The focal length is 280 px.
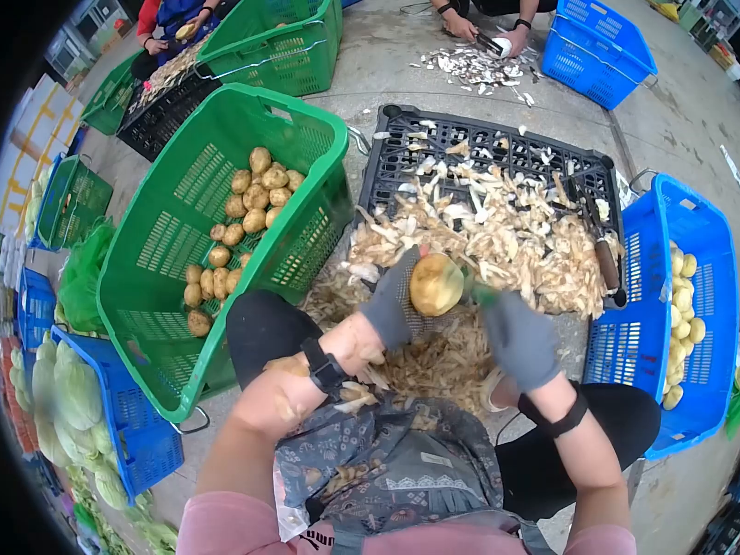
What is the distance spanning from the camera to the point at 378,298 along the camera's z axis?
30.3 cm

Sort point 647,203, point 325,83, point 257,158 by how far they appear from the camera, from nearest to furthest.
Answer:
point 647,203
point 257,158
point 325,83

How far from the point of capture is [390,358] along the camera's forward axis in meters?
0.677

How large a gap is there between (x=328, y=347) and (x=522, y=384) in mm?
222

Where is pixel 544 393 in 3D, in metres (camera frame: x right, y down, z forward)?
(0.196, 0.136, 0.262)

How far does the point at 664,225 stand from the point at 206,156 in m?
1.157

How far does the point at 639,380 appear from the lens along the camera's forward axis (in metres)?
0.383

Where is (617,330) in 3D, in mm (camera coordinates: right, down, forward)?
(616, 138, 504)

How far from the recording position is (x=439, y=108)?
2.717 feet

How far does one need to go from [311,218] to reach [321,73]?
699mm

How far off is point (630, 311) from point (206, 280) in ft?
3.788

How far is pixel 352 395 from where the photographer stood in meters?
0.293

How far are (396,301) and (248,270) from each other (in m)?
0.241

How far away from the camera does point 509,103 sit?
815mm

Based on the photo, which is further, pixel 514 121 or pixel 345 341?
pixel 514 121

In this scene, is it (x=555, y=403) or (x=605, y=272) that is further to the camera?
(x=605, y=272)

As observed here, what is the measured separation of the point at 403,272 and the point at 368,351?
3.69 inches

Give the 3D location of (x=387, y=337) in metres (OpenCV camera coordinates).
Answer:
(0.018, 0.065, 0.302)

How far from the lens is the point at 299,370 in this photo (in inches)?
11.23

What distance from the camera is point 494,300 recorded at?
0.280 metres

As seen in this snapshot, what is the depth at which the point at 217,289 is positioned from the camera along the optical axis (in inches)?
29.53

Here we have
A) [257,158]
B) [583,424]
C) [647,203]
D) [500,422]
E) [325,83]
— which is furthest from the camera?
[325,83]
